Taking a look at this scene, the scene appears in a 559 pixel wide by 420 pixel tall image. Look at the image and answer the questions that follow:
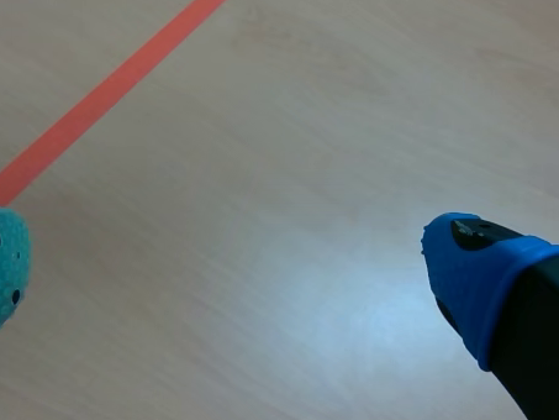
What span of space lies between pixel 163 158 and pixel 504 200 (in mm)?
255

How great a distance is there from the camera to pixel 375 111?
15.28 inches

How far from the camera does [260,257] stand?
316mm

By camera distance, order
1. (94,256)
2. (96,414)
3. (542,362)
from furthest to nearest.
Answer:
1. (94,256)
2. (96,414)
3. (542,362)

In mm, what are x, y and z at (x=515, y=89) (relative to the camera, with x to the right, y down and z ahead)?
(206, -105, 423)

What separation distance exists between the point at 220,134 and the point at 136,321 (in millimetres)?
147

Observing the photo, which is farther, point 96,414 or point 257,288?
point 257,288

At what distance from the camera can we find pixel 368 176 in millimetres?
358

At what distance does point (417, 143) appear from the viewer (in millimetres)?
379

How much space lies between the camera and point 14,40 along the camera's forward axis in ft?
1.186

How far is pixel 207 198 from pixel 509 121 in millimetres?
260

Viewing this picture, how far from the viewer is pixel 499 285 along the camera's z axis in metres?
0.087

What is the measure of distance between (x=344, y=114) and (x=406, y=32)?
11.8cm

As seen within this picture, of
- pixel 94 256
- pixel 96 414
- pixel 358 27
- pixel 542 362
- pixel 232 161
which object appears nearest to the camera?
pixel 542 362

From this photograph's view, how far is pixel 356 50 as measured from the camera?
0.416 meters

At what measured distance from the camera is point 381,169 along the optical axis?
0.363 m

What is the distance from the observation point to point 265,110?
0.371 meters

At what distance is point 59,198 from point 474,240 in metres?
0.283

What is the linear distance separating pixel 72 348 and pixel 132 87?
0.193m

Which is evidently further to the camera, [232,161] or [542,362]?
[232,161]

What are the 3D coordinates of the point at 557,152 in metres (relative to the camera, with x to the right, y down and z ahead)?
(0.228, -0.047, 0.397)

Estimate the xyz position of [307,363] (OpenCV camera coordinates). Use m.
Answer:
(0.017, 0.092, 0.289)

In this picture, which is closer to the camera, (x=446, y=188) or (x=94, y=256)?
(x=94, y=256)
